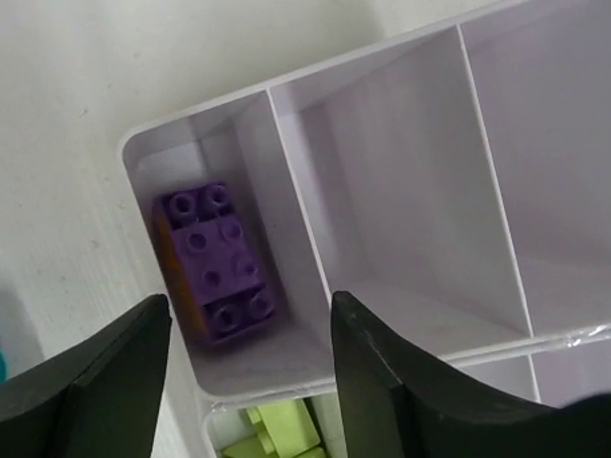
Compare the depth of the spot at pixel (435, 76) and the spot at pixel (324, 50); which is closer to the camera?
[A] the spot at pixel (435, 76)
[B] the spot at pixel (324, 50)
A

What's the spatial distance between the spot at pixel (324, 50) and the spot at pixel (348, 257)?
[A] 0.060 m
[B] 0.164 m
[C] 0.099 m
C

What depth does the camera see the spot at pixel (300, 156) at?
[A] 0.249 m
[B] 0.167 m
A

Which is at less depth: the spot at pixel (459, 99) or the spot at pixel (401, 18)?
[A] the spot at pixel (459, 99)
[B] the spot at pixel (401, 18)
A

